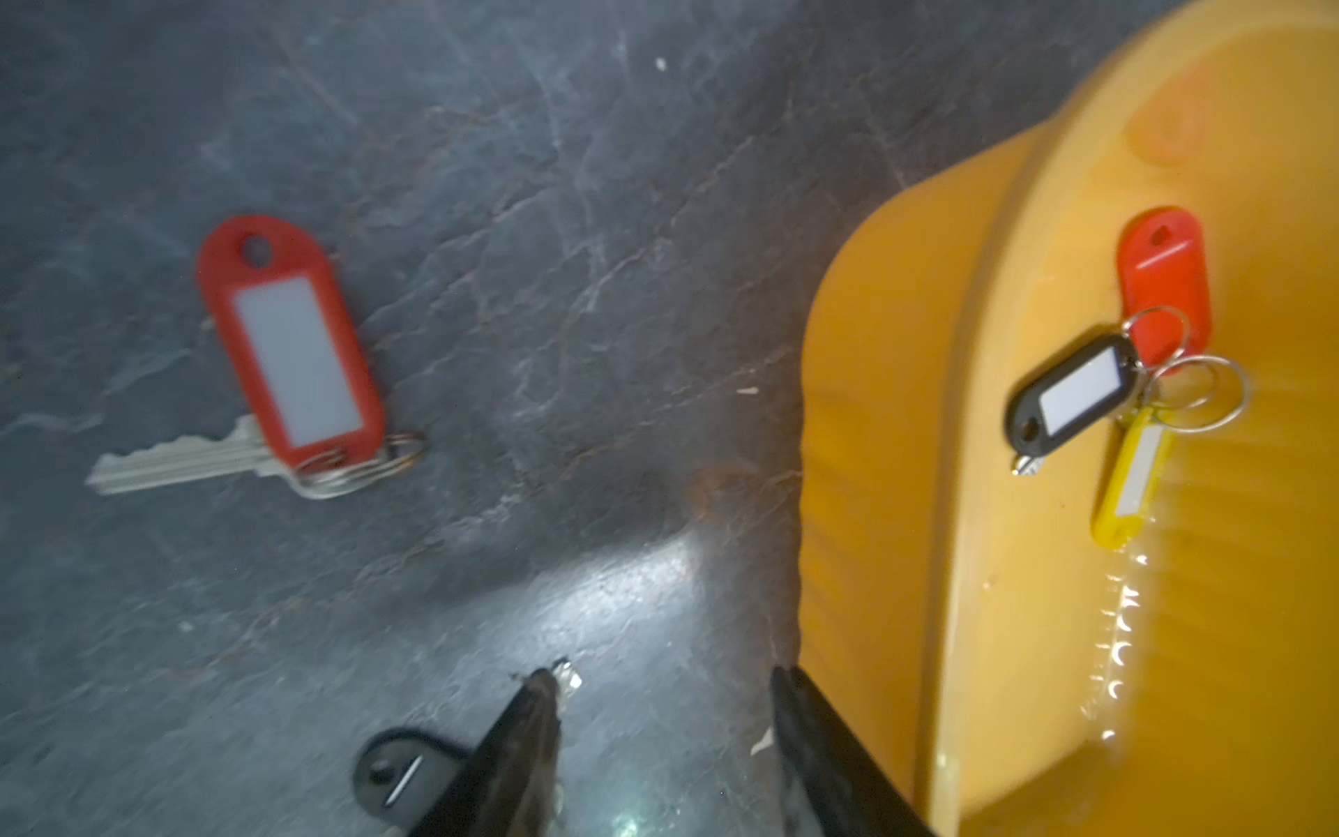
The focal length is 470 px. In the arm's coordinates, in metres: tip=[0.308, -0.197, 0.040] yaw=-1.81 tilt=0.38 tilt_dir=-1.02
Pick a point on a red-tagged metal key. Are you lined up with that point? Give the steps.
Red-tagged metal key: pixel (290, 363)
Where the gripper would land: (632, 597)
Gap right in the image ≈ -0.069 m
Gap up in the image ≈ 0.061 m
Image right, in the arm's axes = (cos(yaw), sin(yaw)) = (cos(-1.81), sin(-1.81)) = (-0.237, -0.972)
Image up, in the arm's axes = (-sin(yaw), cos(yaw)) = (0.972, -0.237)
Move = gap right · image right + gap up · image up = -0.069 · (-0.237, -0.972) + 0.061 · (0.972, -0.237) = (0.076, 0.053) m
Target = tip + move = (0.308, -0.197) + (0.076, 0.053) = (0.384, -0.144) m
Length of the move = √(0.076² + 0.053²) = 0.093 m
Lined up (within 0.02 m)? 0.093 ≥ 0.02, so no
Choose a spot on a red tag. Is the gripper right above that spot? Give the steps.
Red tag: pixel (1167, 283)
Where the gripper would land: (632, 597)
Gap right in the image ≈ 0.162 m
Gap up in the image ≈ 0.078 m
Image right, in the arm's axes = (cos(yaw), sin(yaw)) = (cos(-1.81), sin(-1.81)) = (-0.237, -0.972)
Image up, in the arm's axes = (-sin(yaw), cos(yaw)) = (0.972, -0.237)
Move = gap right · image right + gap up · image up = 0.162 · (-0.237, -0.972) + 0.078 · (0.972, -0.237) = (0.037, -0.176) m
Target = tip + move = (0.308, -0.197) + (0.037, -0.176) = (0.345, -0.373) m
Length of the move = √(0.037² + (-0.176)²) = 0.180 m
Lined up (within 0.02 m)? 0.180 ≥ 0.02, so no
